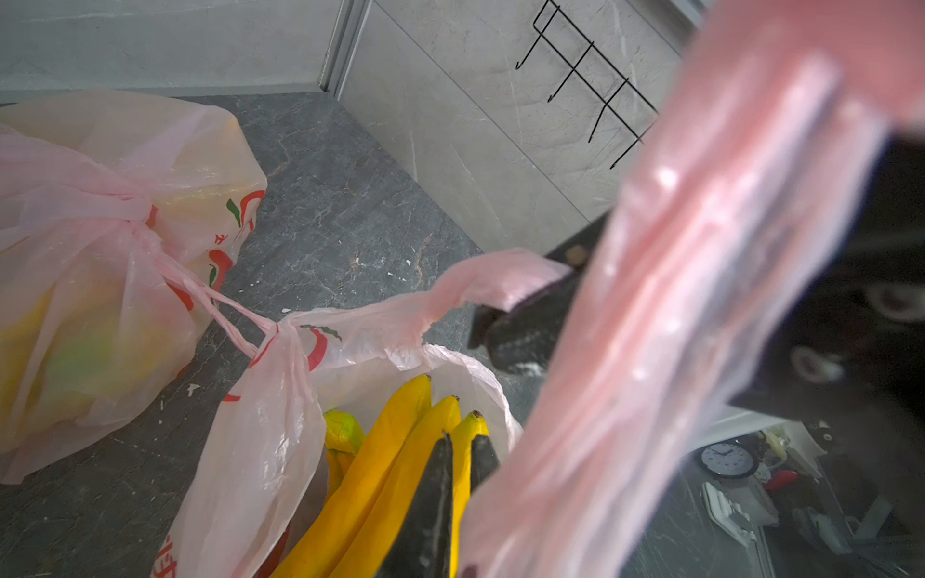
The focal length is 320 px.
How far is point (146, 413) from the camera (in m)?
0.268
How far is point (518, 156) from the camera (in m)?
0.636
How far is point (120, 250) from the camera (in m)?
0.206
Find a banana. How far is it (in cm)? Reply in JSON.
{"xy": [364, 557], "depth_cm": 11.1}
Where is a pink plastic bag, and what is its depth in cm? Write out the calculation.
Position in the image: (133, 179)
Opposite edges: (132, 93), (132, 418)
Size in pixels = 418 - 93 = 325 px
Physical size: about 22.3 cm
Depth = focal length * physical size / size in pixels = 320 * 22.3 / 325 = 22.0 cm
